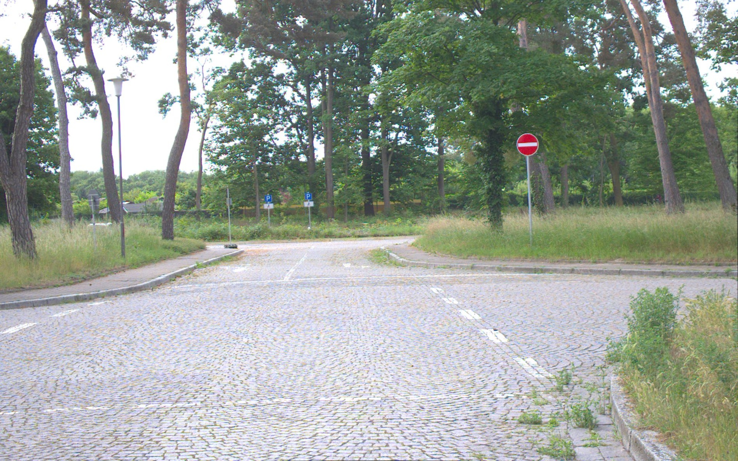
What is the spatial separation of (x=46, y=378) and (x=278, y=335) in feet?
12.9

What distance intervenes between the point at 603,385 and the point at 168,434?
3902 millimetres

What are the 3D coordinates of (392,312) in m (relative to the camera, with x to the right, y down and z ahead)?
(0.37, 1.25, 19.01)

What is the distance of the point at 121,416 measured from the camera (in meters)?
9.88

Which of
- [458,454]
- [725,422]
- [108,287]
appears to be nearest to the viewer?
[725,422]

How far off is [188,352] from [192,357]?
0.27m

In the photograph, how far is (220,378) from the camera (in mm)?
11958

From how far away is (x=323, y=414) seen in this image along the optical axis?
983 cm

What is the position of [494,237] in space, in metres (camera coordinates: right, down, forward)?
(3.70, 0.33, 38.04)

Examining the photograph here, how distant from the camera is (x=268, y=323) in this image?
58.1 feet

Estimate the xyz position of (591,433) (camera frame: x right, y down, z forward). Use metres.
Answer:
(1.51, 1.38, 8.82)

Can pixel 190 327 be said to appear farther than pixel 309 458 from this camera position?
Yes

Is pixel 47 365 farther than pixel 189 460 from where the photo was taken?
Yes

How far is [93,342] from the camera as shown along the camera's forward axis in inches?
627

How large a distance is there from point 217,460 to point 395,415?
1.99 metres

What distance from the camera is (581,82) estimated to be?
36576mm

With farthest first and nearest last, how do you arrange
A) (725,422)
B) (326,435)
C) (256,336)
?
(256,336), (326,435), (725,422)

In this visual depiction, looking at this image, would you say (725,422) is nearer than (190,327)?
Yes

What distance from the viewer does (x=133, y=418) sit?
32.2ft

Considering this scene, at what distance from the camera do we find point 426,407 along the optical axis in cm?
1001

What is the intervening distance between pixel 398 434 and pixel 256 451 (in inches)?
42.1

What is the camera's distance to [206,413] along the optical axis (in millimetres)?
9909

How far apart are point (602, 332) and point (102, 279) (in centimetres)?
1821
